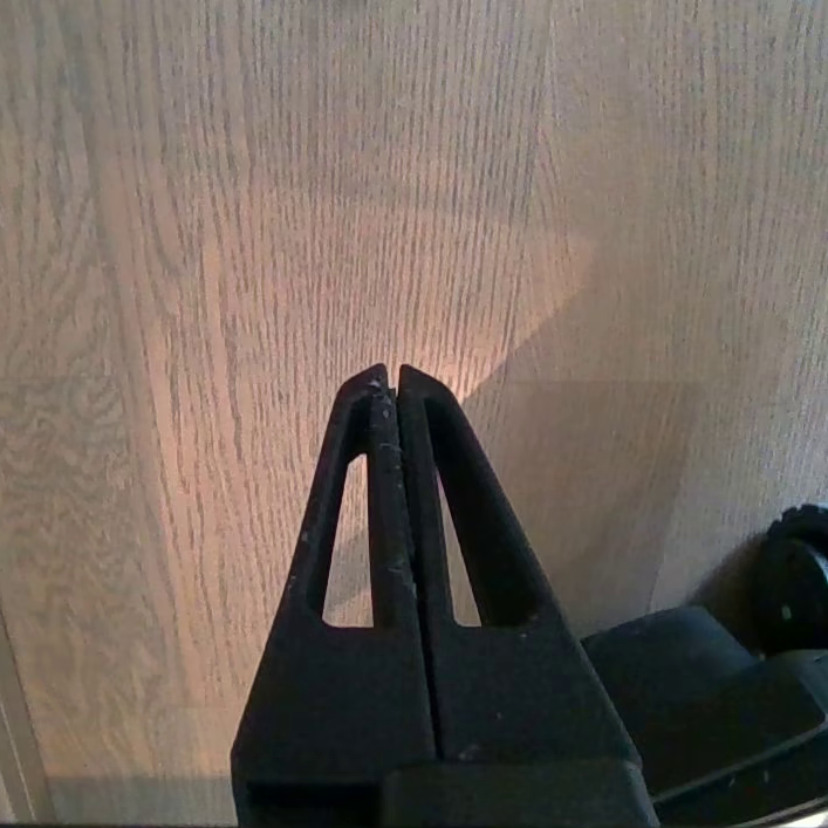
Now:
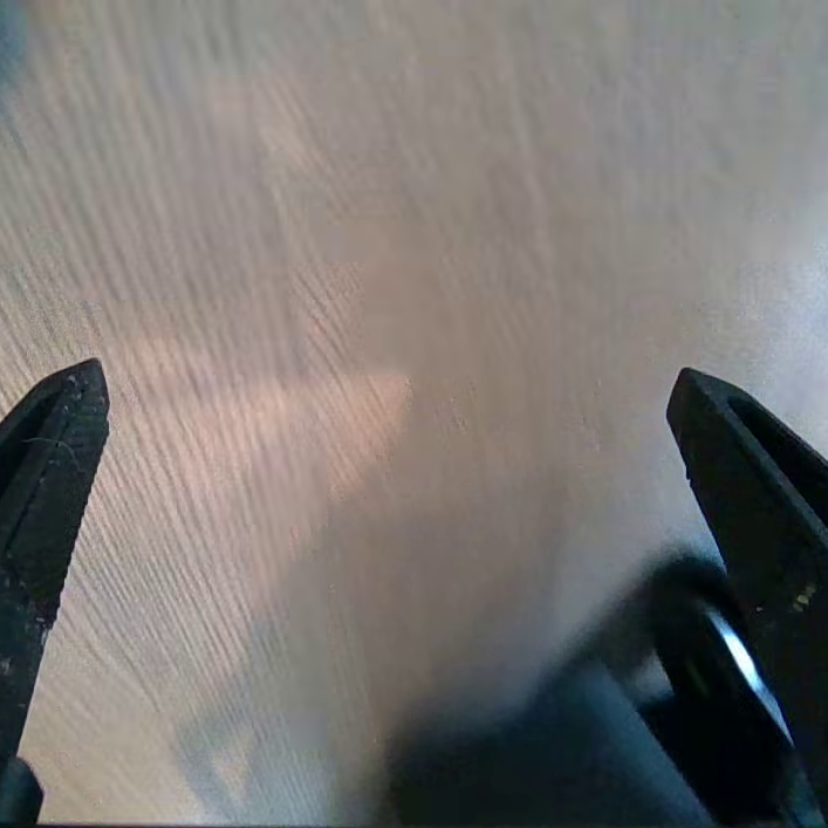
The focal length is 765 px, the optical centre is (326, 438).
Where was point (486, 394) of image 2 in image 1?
[647, 280]
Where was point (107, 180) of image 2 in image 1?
[455, 30]
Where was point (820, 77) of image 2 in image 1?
out of view
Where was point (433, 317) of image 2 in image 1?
[622, 196]
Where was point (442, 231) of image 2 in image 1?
[642, 127]
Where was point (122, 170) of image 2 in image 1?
[466, 26]
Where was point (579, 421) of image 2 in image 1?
[713, 336]
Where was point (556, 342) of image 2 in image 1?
[706, 250]
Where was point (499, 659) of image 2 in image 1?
[604, 597]
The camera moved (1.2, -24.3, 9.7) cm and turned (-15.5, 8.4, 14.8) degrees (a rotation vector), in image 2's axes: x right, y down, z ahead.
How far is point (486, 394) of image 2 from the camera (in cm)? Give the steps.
In image 1: (647, 280)
Lens distortion: small
With the camera's turn undone = (647, 280) rotated by (15.5, -8.4, -14.8) degrees = (469, -10)
Parallax in y = -10 - 394 = -404 px
Pixels from centre = -10 - 438 = -448 px
Depth = (focal length * move down - pixels from centre * move ahead) / parallax = (765 * (-24.3) - (-448) * 9.7) / (-404) = (-18589.5 - (-4345.6)) / (-404) = -14243.9 / (-404) = 35.3 cm
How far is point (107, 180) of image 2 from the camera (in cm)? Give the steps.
In image 1: (455, 30)
Lens distortion: small
With the camera's turn undone = (455, 30) rotated by (15.5, -8.4, -14.8) degrees = (196, -295)
Parallax in y = -295 - 180 = -475 px
Pixels from centre = -295 - 438 = -733 px
Depth = (focal length * move down - pixels from centre * move ahead) / parallax = (765 * (-24.3) - (-733) * 9.7) / (-475) = (-18589.5 - (-7110.1)) / (-475) = -11479.4 / (-475) = 24.2 cm
